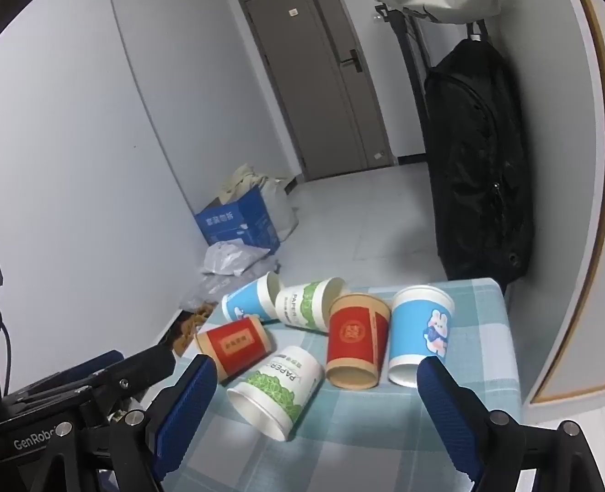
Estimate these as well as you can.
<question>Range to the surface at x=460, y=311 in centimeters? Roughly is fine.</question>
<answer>28 cm, roughly.</answer>
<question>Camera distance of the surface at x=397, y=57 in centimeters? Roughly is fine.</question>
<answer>Roughly 178 cm from the viewpoint.</answer>
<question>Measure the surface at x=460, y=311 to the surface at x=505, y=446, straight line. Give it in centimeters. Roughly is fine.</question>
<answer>About 27 cm, straight-line.</answer>
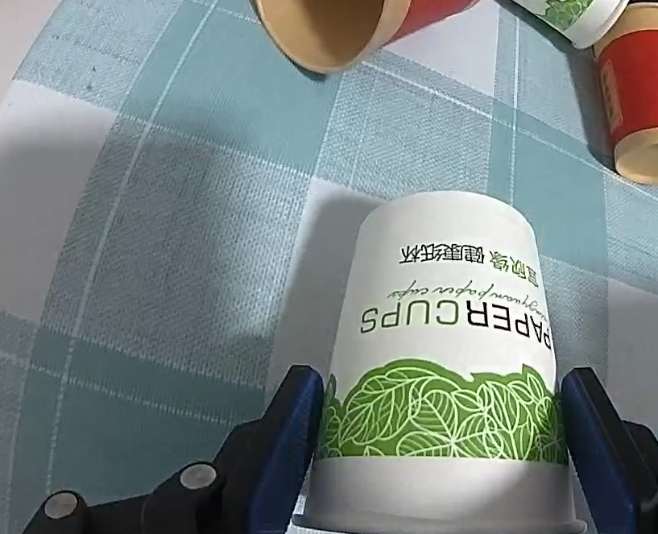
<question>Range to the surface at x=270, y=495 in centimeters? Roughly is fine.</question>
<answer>8 cm, roughly.</answer>
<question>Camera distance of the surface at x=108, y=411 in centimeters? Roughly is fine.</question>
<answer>Roughly 13 cm from the viewpoint.</answer>
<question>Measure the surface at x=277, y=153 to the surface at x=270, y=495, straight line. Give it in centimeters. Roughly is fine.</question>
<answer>About 12 cm, straight-line.</answer>
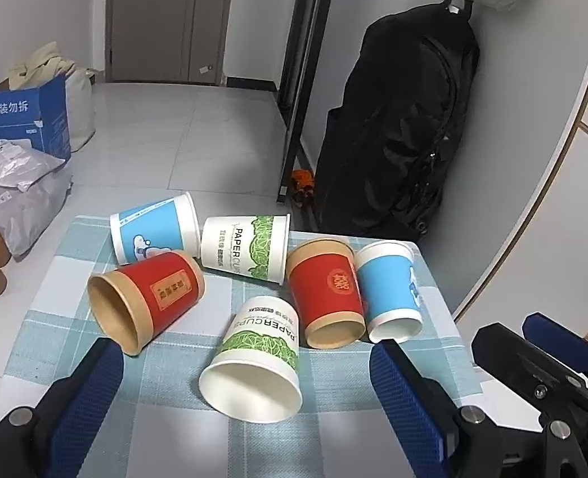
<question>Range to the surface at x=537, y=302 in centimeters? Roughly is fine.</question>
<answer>55 cm, roughly.</answer>
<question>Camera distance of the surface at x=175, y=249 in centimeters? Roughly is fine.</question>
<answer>Roughly 31 cm from the viewpoint.</answer>
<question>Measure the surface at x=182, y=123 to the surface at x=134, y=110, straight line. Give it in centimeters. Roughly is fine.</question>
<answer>About 34 cm, straight-line.</answer>
